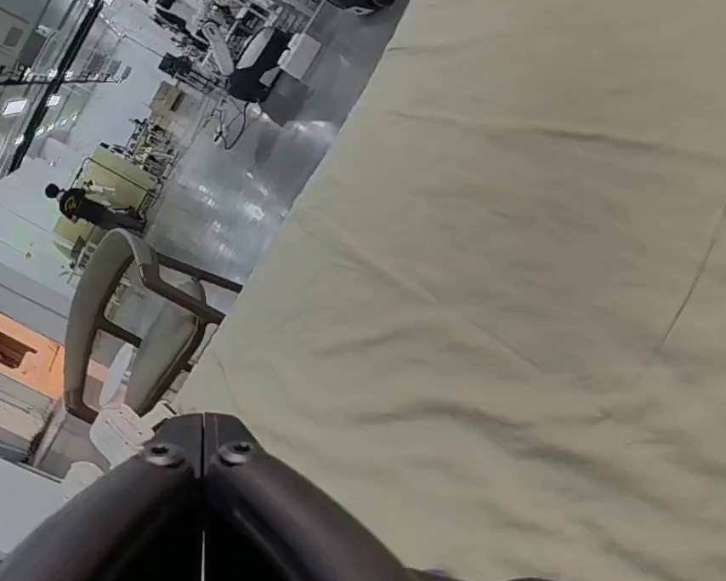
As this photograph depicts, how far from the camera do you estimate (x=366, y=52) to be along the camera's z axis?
2.39 m

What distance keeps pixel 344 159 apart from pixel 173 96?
6.81 meters

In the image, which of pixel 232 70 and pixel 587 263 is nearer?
pixel 587 263

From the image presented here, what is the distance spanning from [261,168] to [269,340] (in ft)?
8.37

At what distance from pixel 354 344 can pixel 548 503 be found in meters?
0.34

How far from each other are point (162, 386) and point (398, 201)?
1.02 m

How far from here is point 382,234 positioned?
67.1 cm

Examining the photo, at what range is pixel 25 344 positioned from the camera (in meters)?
6.05

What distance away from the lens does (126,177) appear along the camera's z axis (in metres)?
6.43

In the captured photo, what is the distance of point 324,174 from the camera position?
3.026 ft

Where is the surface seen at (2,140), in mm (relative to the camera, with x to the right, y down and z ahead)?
(-5677, -2318, 5872)

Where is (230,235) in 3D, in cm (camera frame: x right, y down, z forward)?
(-86.8, -36.2, 309.1)

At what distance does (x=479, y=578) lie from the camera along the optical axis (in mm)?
338

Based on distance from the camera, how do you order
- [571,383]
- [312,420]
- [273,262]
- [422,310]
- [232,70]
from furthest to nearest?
[232,70], [273,262], [312,420], [422,310], [571,383]

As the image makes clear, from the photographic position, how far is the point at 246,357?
849 millimetres

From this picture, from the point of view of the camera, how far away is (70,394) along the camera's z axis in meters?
1.39

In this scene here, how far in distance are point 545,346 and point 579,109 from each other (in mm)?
239

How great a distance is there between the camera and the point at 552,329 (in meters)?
0.40

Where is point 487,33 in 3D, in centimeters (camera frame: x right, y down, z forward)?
(20.5, -35.6, 63.8)

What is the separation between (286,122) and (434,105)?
2.61m

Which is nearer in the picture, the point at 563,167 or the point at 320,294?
the point at 563,167

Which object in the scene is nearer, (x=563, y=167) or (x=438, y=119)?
(x=563, y=167)

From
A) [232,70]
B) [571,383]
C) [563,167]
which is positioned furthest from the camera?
[232,70]
